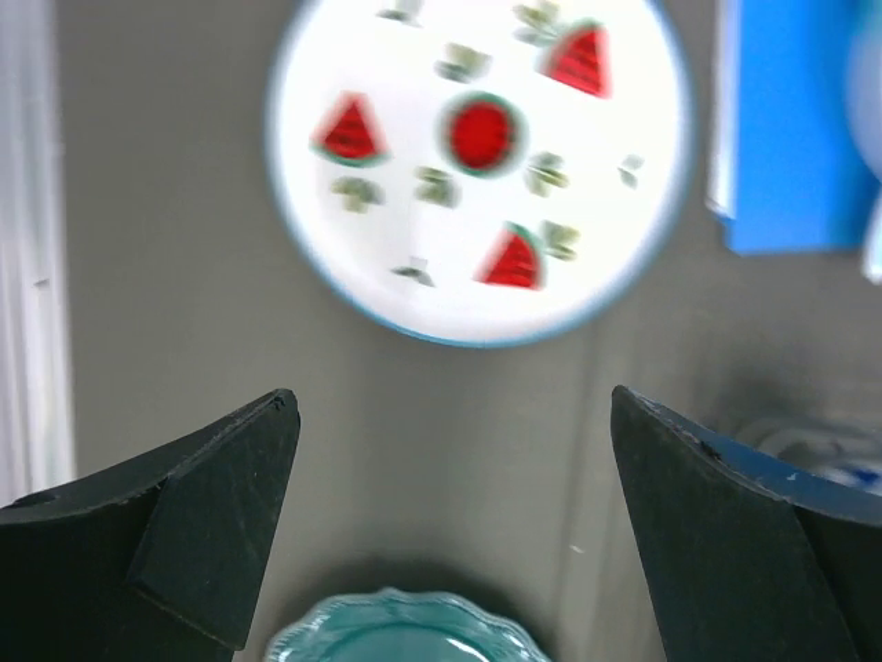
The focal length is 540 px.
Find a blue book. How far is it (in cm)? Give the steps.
Location: (793, 124)
Edge pixels: (714, 127), (849, 127)
Span in pixels = 849 - 714 = 135 px
True span ≈ 6.7 cm
Distance from the camera = focal length · true span / span in pixels = 540 · 6.7 / 135 = 26.8 cm
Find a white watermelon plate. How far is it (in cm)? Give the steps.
Location: (476, 157)
Edge pixels: (270, 173), (686, 173)
Span in pixels = 686 - 270 = 416 px
True span ≈ 21.4 cm
Distance from the camera = focal length · true span / span in pixels = 540 · 21.4 / 416 = 27.8 cm
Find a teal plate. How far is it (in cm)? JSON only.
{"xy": [401, 639], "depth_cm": 33.7}
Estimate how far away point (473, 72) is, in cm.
27.0
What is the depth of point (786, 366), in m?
0.30
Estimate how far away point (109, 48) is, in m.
0.28
